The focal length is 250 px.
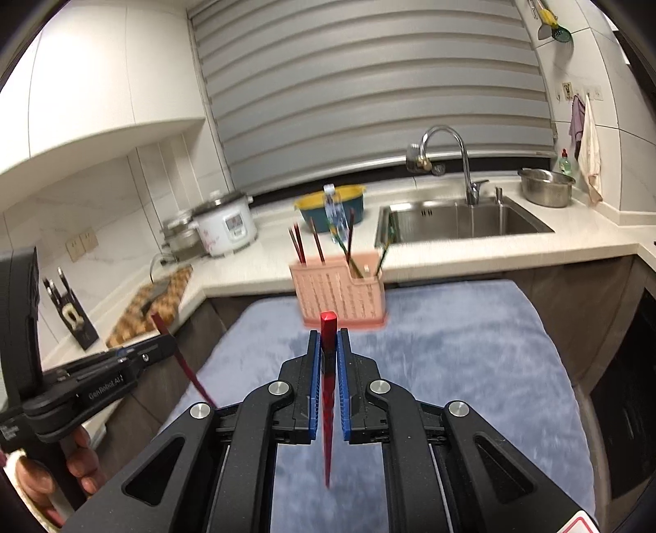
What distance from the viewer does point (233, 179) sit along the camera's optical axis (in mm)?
1229

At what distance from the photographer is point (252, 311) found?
682 millimetres

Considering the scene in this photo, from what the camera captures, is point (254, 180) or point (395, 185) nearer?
point (395, 185)

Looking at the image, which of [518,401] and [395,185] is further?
[395,185]

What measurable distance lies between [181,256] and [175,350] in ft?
3.701

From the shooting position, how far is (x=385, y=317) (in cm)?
51.4

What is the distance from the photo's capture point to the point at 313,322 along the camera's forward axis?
554mm

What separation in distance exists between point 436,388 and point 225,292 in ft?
2.184

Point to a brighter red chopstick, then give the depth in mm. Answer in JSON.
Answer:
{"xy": [328, 369], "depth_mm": 119}

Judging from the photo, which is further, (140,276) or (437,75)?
(140,276)

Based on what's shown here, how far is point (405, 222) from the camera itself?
40.24 inches

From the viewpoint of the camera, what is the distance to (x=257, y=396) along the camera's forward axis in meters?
0.069

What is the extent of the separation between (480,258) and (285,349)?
0.492 meters

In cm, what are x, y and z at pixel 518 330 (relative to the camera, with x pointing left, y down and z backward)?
(-34.3, 10.0, -36.2)

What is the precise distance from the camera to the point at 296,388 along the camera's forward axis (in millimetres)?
77

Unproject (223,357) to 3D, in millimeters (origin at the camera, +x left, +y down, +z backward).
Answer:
(242, 187, -524)

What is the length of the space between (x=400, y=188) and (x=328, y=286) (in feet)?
2.461

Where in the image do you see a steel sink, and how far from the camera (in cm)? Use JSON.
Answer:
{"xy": [463, 222], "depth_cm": 94.4}

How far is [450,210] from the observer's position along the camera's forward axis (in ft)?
3.121
